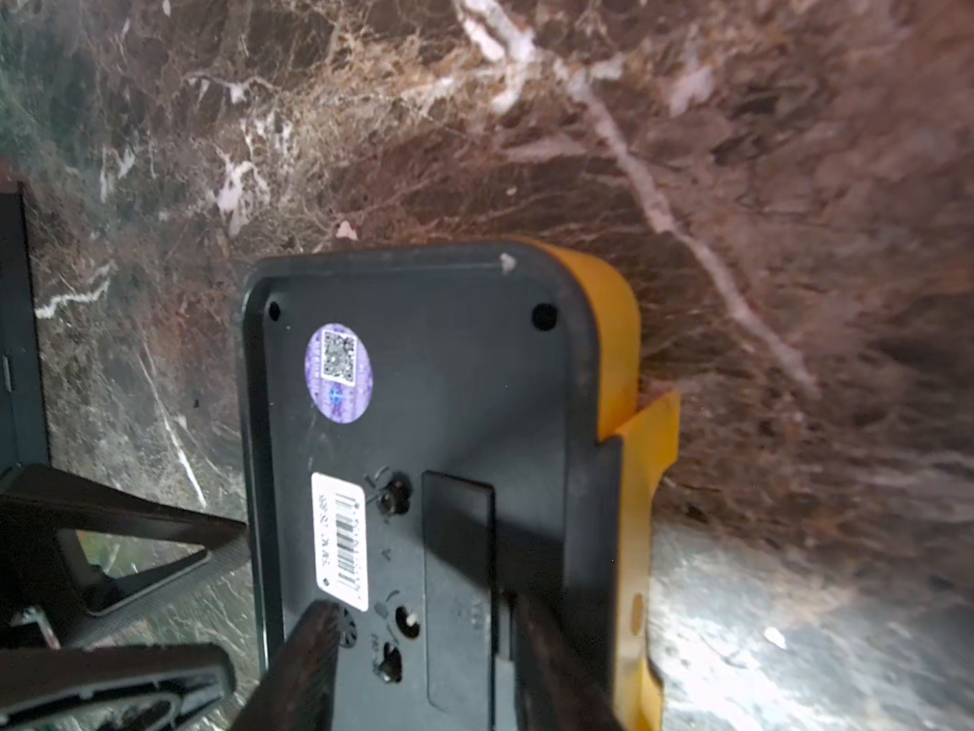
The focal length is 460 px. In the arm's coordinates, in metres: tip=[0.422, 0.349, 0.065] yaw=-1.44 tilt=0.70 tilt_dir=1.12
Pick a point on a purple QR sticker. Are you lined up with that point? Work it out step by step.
Purple QR sticker: at (338, 367)
Where the gripper would land if it went straight down: (441, 603)
Error right in the image ≈ -0.028 m
Error up in the image ≈ 0.046 m
Image right, in the arm's axes = (cos(yaw), sin(yaw)) = (cos(-1.44), sin(-1.44)) = (0.130, -0.991)
Image up, in the arm's axes = (-sin(yaw), cos(yaw)) = (0.991, 0.130)
Move = error right * image right + error up * image up = -0.028 * (0.130, -0.991) + 0.046 * (0.991, 0.130) = (0.042, 0.034) m
Target = tip + move = (0.422, 0.349) + (0.042, 0.034) = (0.464, 0.383) m
Length of the move = sqrt(0.042^2 + 0.034^2) = 0.054 m
Lined up (within 0.02 m)? 0.054 >= 0.02, so no
